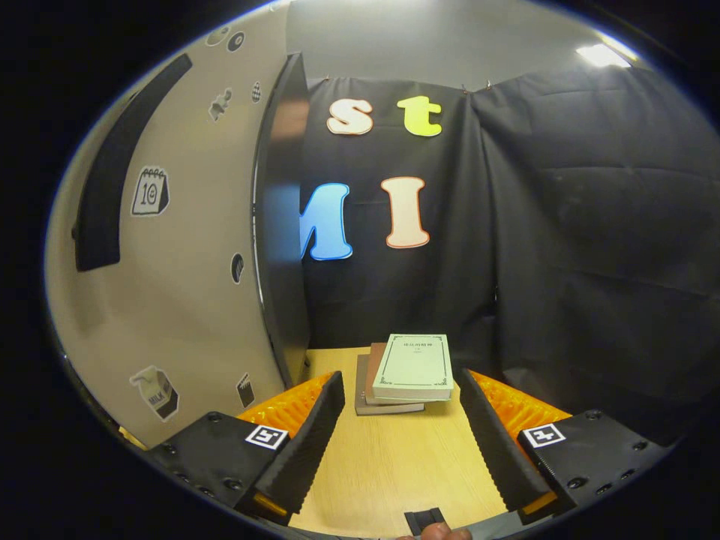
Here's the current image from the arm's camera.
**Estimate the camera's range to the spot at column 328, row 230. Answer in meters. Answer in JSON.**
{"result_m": 0.763}

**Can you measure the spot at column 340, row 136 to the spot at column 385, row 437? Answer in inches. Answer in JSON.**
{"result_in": 40.5}

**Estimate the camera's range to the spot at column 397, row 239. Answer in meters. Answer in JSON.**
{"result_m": 0.790}

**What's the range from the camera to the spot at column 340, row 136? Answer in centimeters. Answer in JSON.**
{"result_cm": 75.0}

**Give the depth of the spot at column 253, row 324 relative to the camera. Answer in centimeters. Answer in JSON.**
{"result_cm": 31.6}

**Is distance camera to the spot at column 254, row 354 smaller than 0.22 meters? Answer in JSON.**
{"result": false}

